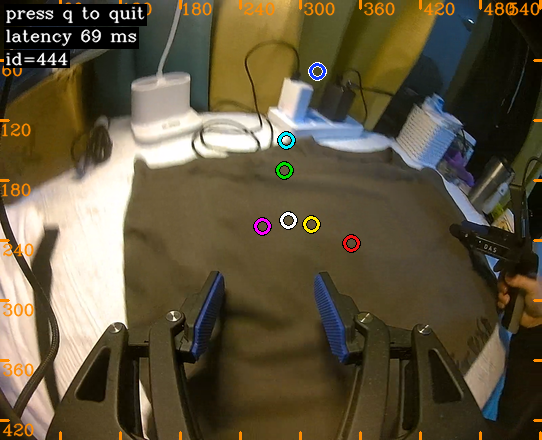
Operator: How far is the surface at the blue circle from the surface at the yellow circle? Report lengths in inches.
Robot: 11.1 inches.
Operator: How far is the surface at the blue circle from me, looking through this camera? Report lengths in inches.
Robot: 11.0 inches.
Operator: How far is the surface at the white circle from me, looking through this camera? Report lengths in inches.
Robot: 7.1 inches.
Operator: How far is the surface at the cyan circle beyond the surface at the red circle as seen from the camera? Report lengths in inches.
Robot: 4.2 inches.
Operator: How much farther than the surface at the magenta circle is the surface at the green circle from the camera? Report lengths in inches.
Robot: 2.0 inches.
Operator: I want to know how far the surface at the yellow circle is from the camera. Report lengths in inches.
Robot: 7.2 inches.
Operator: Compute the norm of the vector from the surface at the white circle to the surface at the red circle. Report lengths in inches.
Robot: 2.5 inches.
